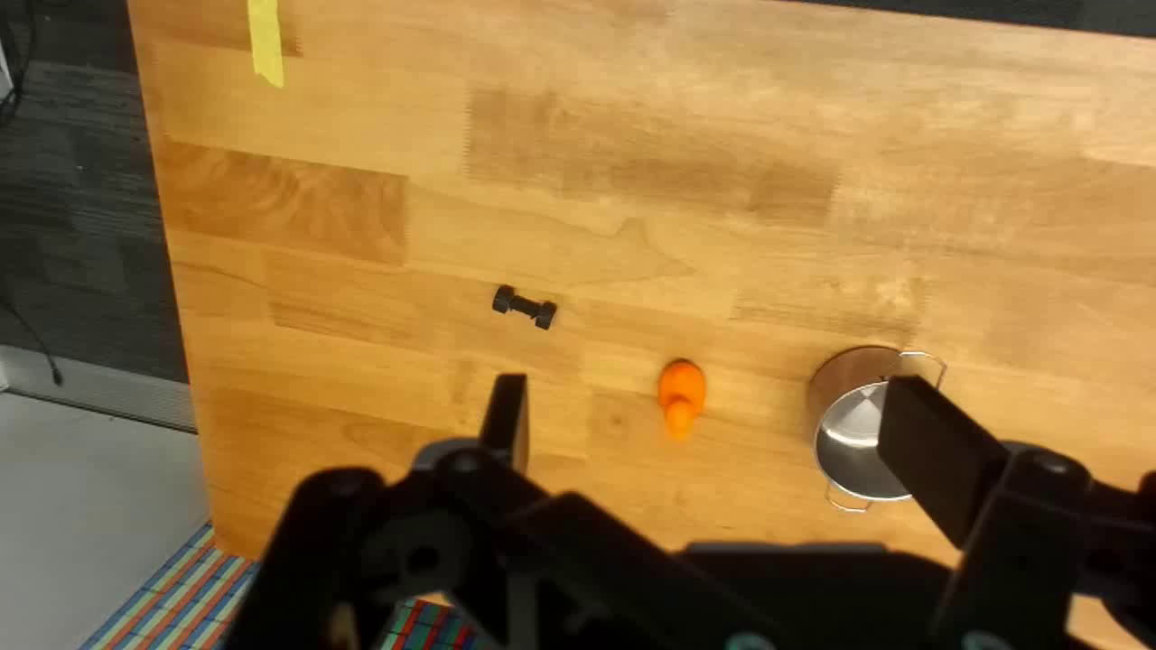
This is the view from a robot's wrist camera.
The width of the small orange rubber duck is 35 millimetres.
The longest measurement of the small orange rubber duck is around 64 millimetres.
The small black dumbbell has a depth from the camera of 534 millimetres.
